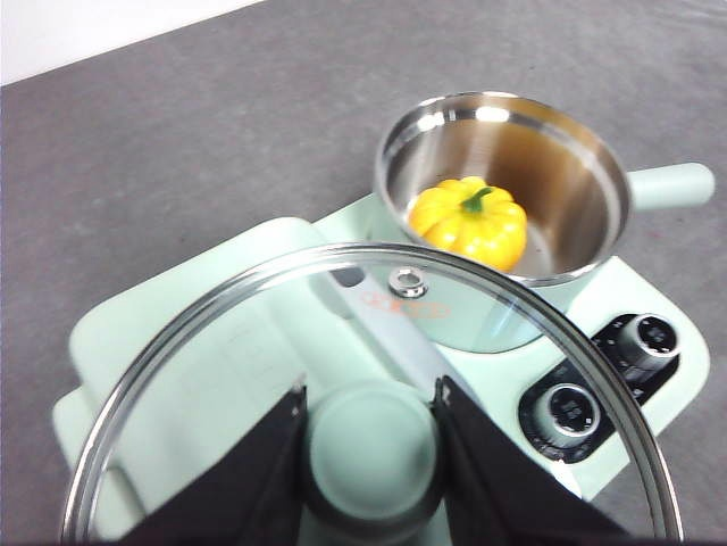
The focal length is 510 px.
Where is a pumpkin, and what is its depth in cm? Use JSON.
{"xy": [468, 220], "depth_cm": 33.8}
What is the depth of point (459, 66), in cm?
61.1
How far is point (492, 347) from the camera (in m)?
0.332
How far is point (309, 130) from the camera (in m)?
0.533
